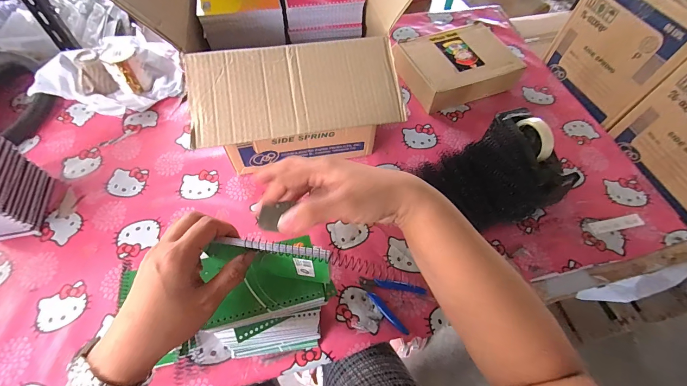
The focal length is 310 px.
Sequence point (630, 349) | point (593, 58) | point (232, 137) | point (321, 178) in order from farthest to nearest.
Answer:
point (630, 349)
point (593, 58)
point (232, 137)
point (321, 178)

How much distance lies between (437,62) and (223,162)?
1.847ft

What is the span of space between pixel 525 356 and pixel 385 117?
0.31m

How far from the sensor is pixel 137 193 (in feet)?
2.16

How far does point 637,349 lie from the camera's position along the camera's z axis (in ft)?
3.56

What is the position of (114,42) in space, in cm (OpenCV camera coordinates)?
(-60.4, -39.7, 82.0)

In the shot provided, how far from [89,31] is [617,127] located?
151.1 cm

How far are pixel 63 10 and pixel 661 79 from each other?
1661 millimetres

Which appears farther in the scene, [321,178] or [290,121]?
[290,121]

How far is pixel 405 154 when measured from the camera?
72.6cm

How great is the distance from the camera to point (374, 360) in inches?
21.71

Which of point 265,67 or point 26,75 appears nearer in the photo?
point 265,67

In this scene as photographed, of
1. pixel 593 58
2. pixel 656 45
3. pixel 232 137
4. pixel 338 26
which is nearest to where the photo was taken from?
pixel 232 137

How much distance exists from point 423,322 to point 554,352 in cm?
28.8

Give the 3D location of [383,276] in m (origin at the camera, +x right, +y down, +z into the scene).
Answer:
(0.075, 0.155, 0.578)

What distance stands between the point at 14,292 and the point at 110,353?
1.691ft

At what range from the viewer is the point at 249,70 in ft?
1.44

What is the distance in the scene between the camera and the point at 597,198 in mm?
660

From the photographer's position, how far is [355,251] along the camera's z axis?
60.3 centimetres

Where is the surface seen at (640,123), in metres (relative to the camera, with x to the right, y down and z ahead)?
(0.647, -0.152, 0.678)

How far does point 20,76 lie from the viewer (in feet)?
2.62

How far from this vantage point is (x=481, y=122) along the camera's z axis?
2.507 feet
